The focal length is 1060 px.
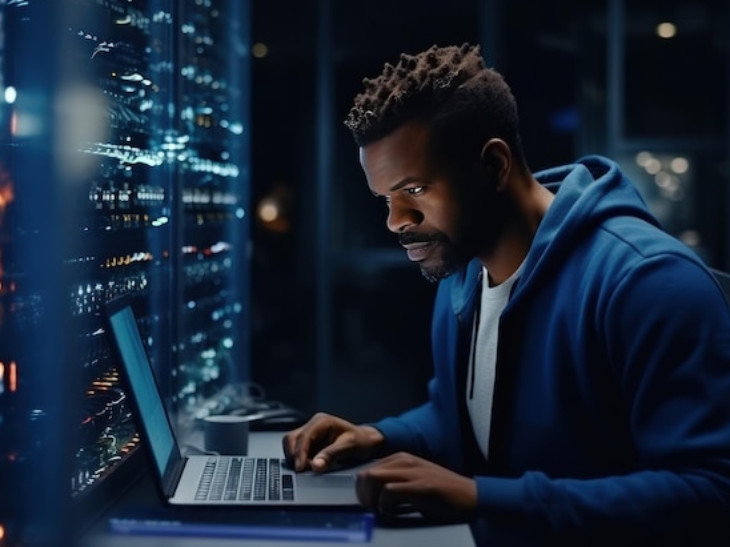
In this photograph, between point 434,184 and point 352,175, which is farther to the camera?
point 352,175

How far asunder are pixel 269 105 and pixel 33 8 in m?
4.84

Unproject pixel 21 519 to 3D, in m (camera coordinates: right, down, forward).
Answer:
(-0.43, 0.31, 1.34)

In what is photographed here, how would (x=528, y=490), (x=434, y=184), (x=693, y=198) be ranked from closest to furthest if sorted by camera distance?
(x=528, y=490) → (x=434, y=184) → (x=693, y=198)

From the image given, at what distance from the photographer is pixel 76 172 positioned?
4.54 ft

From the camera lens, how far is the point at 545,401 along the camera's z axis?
1.63 m

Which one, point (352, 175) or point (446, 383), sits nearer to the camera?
point (446, 383)

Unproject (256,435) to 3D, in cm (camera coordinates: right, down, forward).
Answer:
(-23, 34, 222)

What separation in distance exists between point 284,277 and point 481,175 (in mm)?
4441

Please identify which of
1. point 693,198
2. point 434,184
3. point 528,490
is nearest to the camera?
point 528,490

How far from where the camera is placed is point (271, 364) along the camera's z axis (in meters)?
6.10

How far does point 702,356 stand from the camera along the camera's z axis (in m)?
1.37

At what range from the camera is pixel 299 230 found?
6.13m

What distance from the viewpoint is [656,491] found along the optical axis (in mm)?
1326

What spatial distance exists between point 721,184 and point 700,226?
0.25 metres

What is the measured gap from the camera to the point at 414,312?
6.14 meters

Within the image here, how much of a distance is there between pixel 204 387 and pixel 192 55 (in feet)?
2.68

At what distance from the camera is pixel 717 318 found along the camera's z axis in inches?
55.0

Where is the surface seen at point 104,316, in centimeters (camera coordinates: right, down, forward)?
(-34, 6, 139)

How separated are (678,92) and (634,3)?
1.82 feet

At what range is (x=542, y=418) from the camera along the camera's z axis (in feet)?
5.36

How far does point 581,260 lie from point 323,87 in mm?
4271
